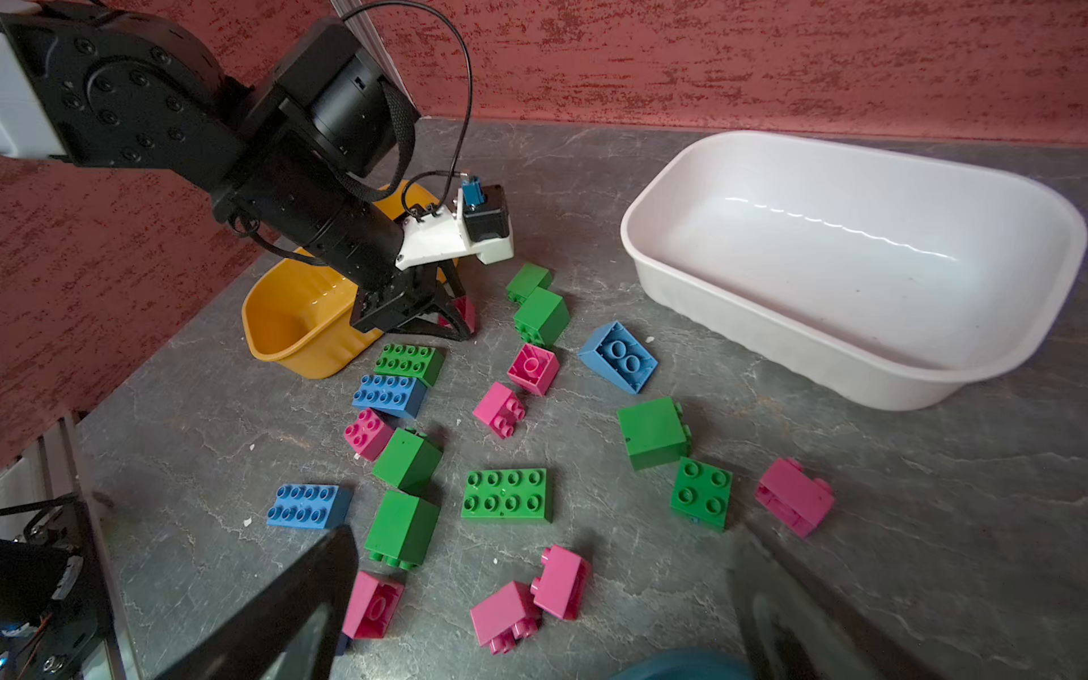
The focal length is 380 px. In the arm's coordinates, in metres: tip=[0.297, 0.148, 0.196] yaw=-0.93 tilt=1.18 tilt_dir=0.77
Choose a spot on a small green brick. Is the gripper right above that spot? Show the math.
Small green brick: at (704, 483)
Where the gripper would land: (626, 618)
Offset right in the picture: about 0.062 m
Offset up in the picture: about 0.061 m
Picture right, in the arm's axes = (cos(yaw), sin(yaw)) = (cos(-0.93), sin(-0.93)) = (0.598, -0.802)
Picture up, in the arm's axes = (-sin(yaw), cos(yaw)) = (0.802, 0.598)
Move = offset right * picture right + offset up * picture up = 0.062 * (0.598, -0.802) + 0.061 * (0.802, 0.598) = (0.086, -0.013) m
Target = tip + move = (0.297, 0.148) + (0.086, -0.013) = (0.383, 0.135) m
Length of the move = sqrt(0.086^2 + (-0.013)^2) = 0.087 m
Lined up (within 0.02 m)? 0.087 >= 0.02, so no
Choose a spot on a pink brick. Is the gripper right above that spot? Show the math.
Pink brick: at (795, 497)
Where the gripper would land: (626, 618)
Offset right in the picture: about 0.105 m
Offset up in the picture: about 0.045 m
Picture right, in the arm's axes = (cos(yaw), sin(yaw)) = (cos(-0.93), sin(-0.93)) = (0.598, -0.802)
Picture up, in the arm's axes = (-sin(yaw), cos(yaw)) = (0.802, 0.598)
Move = offset right * picture right + offset up * picture up = 0.105 * (0.598, -0.802) + 0.045 * (0.802, 0.598) = (0.099, -0.057) m
Target = tip + move = (0.297, 0.148) + (0.099, -0.057) = (0.396, 0.091) m
Length of the move = sqrt(0.099^2 + (-0.057)^2) = 0.114 m
Lined up (within 0.02 m)? 0.114 >= 0.02, so no
